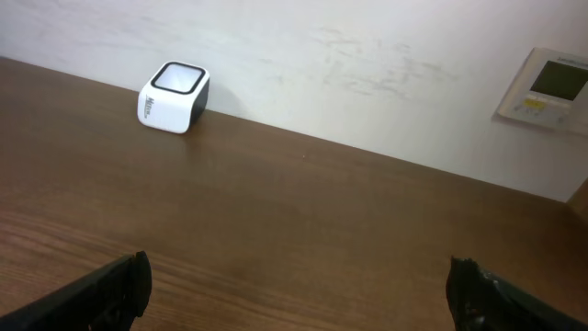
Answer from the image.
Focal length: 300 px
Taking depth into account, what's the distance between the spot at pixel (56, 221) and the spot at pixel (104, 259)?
Roughly 77 millimetres.

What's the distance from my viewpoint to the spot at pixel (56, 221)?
Roughly 300 millimetres.

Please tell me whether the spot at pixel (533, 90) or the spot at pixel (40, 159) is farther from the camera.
The spot at pixel (533, 90).

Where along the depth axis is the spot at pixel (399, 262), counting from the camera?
Roughly 363 millimetres.

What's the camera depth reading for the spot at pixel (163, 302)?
Roughly 252 millimetres.

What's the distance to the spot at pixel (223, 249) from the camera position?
Roughly 318 millimetres.

